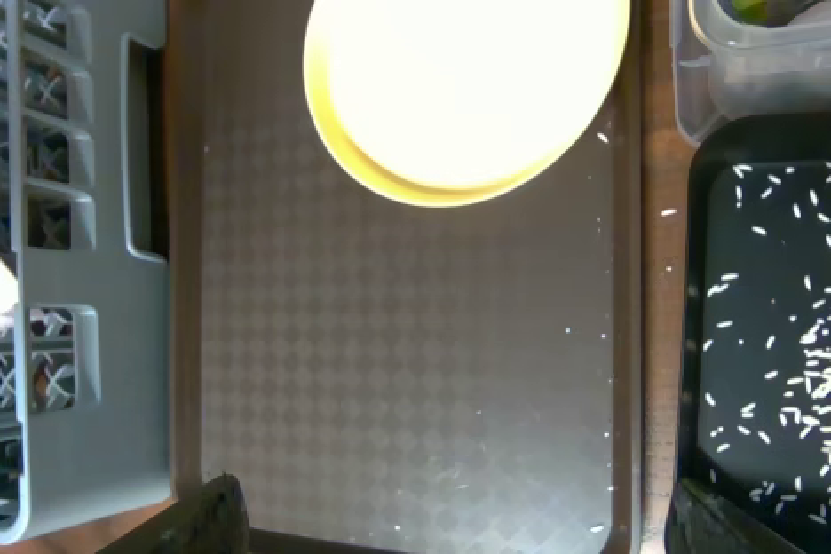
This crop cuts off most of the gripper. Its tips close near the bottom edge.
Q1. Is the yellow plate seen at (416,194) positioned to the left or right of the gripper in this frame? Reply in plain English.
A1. Left, that's it.

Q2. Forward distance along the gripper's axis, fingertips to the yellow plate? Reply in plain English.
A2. That'd be 25.2 centimetres.

